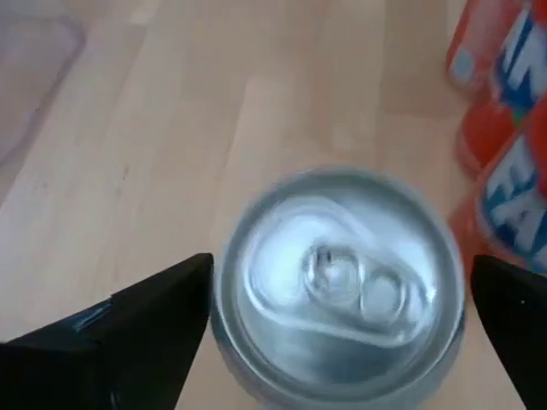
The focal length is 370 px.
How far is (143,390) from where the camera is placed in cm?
7.2

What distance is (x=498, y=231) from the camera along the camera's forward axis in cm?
13.4

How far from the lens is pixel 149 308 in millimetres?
74

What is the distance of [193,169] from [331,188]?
0.158 meters

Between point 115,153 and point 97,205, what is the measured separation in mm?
39

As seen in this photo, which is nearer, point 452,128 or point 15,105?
point 452,128

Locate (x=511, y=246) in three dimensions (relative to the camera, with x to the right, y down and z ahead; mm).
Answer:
(89, 16, 131)

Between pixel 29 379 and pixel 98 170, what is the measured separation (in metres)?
0.224

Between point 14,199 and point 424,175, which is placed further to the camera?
point 14,199

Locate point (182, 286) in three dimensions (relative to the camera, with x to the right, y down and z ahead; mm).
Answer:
(-21, 19, 87)

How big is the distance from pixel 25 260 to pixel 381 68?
0.857 feet

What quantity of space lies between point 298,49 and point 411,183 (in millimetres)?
133

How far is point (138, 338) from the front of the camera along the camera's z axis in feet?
0.230

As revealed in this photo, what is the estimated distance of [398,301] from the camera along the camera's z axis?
0.091 meters

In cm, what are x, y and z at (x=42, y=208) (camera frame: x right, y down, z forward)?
(-14.6, 0.3, 24.2)

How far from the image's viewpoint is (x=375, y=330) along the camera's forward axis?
0.089 metres

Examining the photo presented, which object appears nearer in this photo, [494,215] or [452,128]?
[494,215]

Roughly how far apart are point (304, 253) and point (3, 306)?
20.8 cm

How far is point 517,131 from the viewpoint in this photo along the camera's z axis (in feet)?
0.395

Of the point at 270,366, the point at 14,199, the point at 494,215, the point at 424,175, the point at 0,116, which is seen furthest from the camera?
the point at 0,116

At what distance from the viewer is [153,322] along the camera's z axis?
0.245 ft

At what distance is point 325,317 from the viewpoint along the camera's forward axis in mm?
91

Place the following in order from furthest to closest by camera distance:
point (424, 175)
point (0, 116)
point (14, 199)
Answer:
1. point (0, 116)
2. point (14, 199)
3. point (424, 175)
